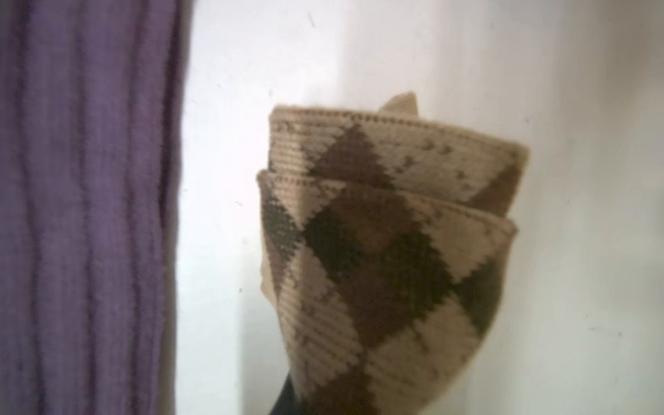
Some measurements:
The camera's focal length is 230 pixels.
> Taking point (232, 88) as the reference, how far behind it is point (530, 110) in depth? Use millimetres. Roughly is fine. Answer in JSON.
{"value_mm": 53}
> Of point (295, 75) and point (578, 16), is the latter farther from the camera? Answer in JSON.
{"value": true}
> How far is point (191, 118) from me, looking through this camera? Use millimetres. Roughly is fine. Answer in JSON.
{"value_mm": 79}
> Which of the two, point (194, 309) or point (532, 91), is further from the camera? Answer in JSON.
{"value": "point (532, 91)"}
